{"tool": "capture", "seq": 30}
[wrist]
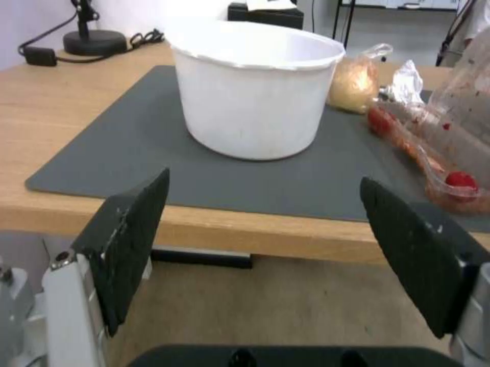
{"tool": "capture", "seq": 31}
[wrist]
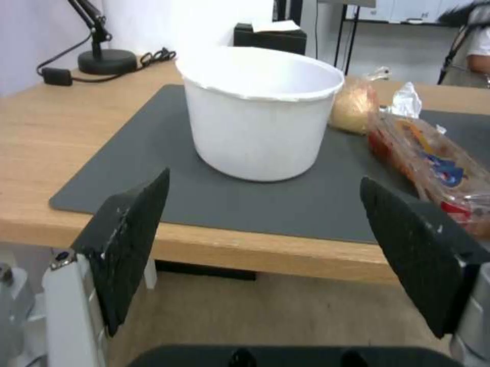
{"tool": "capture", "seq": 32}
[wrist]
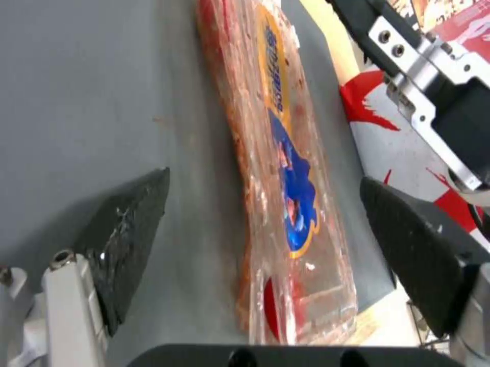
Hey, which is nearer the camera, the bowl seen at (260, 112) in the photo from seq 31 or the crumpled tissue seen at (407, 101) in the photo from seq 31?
the bowl

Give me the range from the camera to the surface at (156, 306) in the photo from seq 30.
about 109.0 centimeters

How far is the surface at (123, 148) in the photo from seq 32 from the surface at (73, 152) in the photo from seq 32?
about 2.0 centimeters

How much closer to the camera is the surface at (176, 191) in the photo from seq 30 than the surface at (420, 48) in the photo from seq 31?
254.5 centimeters

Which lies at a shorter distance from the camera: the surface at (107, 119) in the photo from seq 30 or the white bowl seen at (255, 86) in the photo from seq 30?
the white bowl seen at (255, 86) in the photo from seq 30

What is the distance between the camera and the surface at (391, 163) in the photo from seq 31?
about 36.7 centimeters

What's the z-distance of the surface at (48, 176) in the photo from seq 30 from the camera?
about 26.7 centimeters

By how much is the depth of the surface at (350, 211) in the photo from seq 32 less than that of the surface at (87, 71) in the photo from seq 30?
21.9 centimeters

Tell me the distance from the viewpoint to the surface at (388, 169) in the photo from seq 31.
about 37.1 centimeters

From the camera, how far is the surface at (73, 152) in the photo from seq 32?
about 9.7 centimeters

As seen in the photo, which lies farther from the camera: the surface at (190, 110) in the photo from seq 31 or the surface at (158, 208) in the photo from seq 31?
the surface at (190, 110) in the photo from seq 31

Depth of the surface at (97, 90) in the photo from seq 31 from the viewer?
about 56.1 centimeters

